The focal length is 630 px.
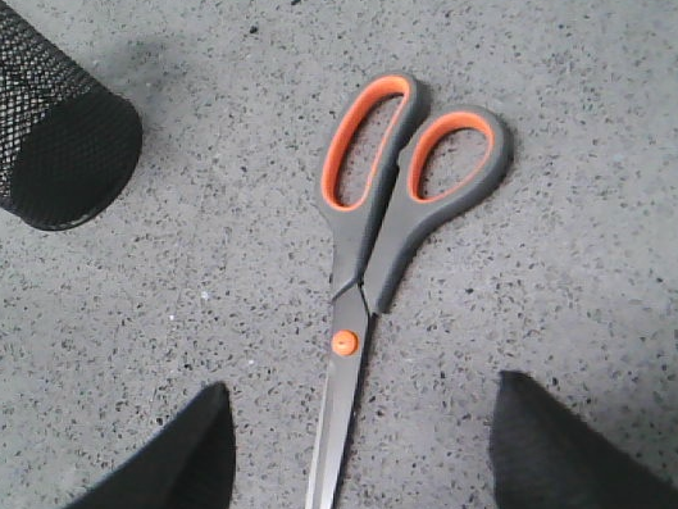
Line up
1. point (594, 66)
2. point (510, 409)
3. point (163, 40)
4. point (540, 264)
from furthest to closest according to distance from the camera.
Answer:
point (163, 40) > point (594, 66) > point (540, 264) > point (510, 409)

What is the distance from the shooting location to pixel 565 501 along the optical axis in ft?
0.264

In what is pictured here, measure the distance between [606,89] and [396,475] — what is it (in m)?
0.171

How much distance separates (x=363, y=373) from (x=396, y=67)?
14.4cm

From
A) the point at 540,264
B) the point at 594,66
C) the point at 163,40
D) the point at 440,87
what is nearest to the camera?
the point at 540,264

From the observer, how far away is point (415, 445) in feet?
0.741

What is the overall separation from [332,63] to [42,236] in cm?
17.4

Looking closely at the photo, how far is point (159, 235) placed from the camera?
0.306 m

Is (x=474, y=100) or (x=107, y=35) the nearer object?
(x=474, y=100)

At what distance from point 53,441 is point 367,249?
0.537ft

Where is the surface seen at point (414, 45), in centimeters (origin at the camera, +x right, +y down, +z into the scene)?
(3.5, -9.8, 29.3)

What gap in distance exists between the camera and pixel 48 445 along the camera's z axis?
28.4 centimetres

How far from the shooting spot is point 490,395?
0.222 metres

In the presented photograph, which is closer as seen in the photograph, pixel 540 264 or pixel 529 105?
pixel 540 264

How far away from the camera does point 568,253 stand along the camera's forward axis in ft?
0.754

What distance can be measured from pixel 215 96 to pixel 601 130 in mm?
189

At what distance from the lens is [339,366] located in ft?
0.791

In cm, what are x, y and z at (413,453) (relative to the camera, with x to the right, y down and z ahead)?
(2.7, 7.1, 22.5)

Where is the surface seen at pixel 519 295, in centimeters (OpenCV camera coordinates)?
(6.7, 1.5, 23.1)

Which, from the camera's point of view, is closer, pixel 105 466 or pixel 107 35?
pixel 105 466

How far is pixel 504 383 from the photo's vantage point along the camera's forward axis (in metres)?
0.110

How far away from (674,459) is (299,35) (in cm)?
25.1

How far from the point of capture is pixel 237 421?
0.836 ft
